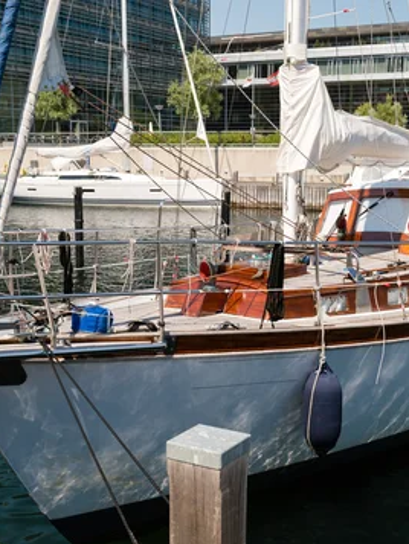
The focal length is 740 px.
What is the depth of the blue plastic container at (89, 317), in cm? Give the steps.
Edge pixels: (71, 319), (113, 319)
Real size ≈ 39.2 cm
Size in the image = 113 - 71 = 42 px
Distance from the camera = focal length · real size / size in the image = 740 · 39.2 / 42 = 690.7 cm
